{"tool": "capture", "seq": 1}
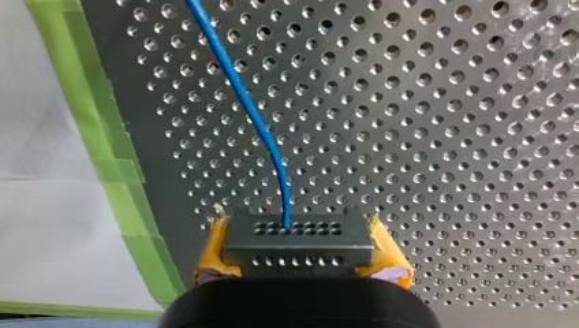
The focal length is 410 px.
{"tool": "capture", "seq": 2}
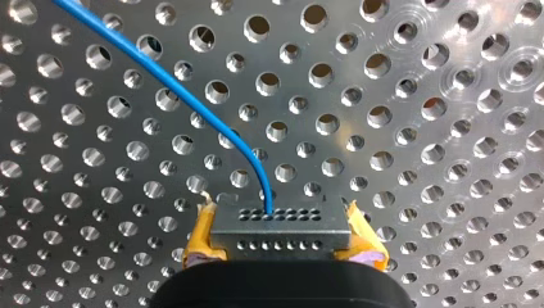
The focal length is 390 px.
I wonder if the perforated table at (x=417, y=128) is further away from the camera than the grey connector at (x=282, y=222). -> Yep
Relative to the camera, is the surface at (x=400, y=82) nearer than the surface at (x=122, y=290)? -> Yep
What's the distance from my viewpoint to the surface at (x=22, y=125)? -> The distance between the lens and the surface at (x=22, y=125) is 6.3 in.
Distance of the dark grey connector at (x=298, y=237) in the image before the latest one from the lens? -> In camera coordinates, the dark grey connector at (x=298, y=237) in the image before the latest one has a depth of 4.6 in.
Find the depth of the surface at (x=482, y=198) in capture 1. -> The estimated depth of the surface at (x=482, y=198) in capture 1 from the camera is 12.5 in.
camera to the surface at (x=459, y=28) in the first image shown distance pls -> The depth of the surface at (x=459, y=28) in the first image shown is 9.7 in.
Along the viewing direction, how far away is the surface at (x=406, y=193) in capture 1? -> The depth of the surface at (x=406, y=193) in capture 1 is 12.8 in.
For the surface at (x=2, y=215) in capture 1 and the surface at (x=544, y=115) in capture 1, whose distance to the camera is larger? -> Between the surface at (x=2, y=215) in capture 1 and the surface at (x=544, y=115) in capture 1, the one lying at greater depth is the surface at (x=2, y=215) in capture 1.
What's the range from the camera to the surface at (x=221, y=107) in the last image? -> Relative to the camera, the surface at (x=221, y=107) in the last image sits at a depth of 6.0 in.
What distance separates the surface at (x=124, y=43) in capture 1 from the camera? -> Relative to the camera, the surface at (x=124, y=43) in capture 1 sits at a depth of 11.2 in.
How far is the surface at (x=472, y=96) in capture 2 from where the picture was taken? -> The camera sees the surface at (x=472, y=96) in capture 2 at a depth of 5.7 in.
